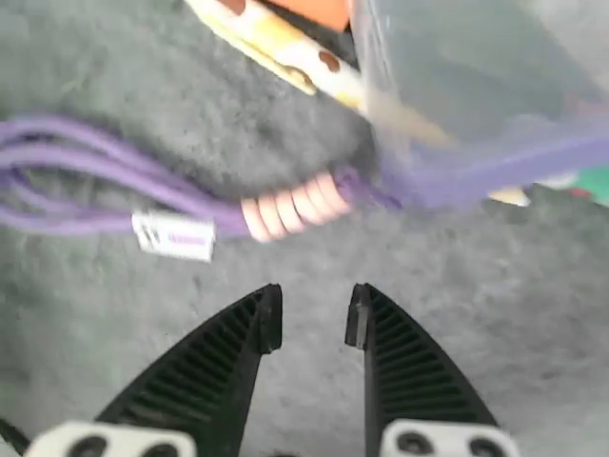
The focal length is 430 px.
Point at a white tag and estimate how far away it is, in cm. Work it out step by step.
Pixel: (172, 236)
Edges: (132, 227), (213, 242)
Apparent size = √((213 - 132)² + (242 - 227)²) = 82 px
Actual size ≈ 3.2 cm
Distance = focal length × actual size / apparent size = 430 × 3.2 / 82 = 16.8 cm
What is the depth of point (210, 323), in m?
0.109
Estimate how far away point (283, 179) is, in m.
0.163
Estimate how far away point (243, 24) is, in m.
0.129
